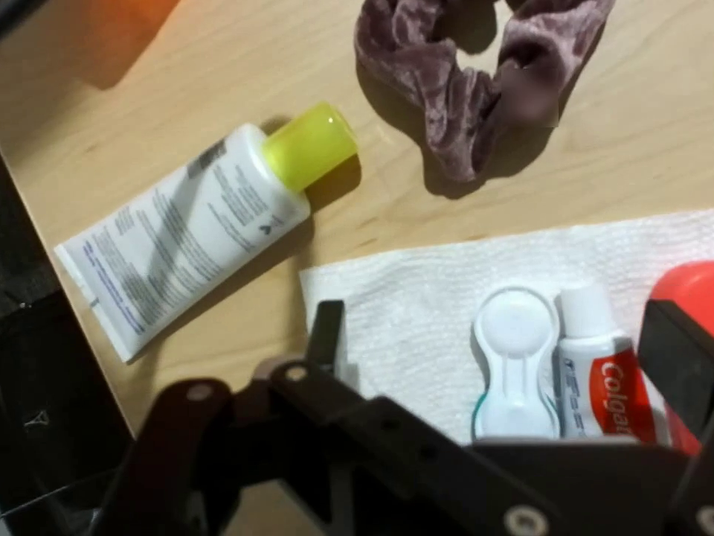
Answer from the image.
**For this image, determine the depth of pixel column 19, row 275. In cm, please. Reply in plain English.**
107cm or so.

**What is the depth value of the Colgate tube at column 603, row 384? In cm, please. Reply in plain English.**
It's about 18cm away.

**Tell me how far into the scene the single white paper towel at column 398, row 313 sits, measured from the camera. In cm, please. Reply in plain English.**
21cm or so.

**Checking: how far is pixel column 4, row 421 from the Colgate tube at column 603, row 384? In cm, please. Reply in plain English.**
117cm or so.

**Now determine: pixel column 4, row 421 or the yellow-capped tube at column 182, row 239, which is farther from the camera? Reply in plain English.**
Pixel column 4, row 421 is farther.

**Verify: pixel column 126, row 435 has smaller depth from the camera than pixel column 98, row 35.**
No.

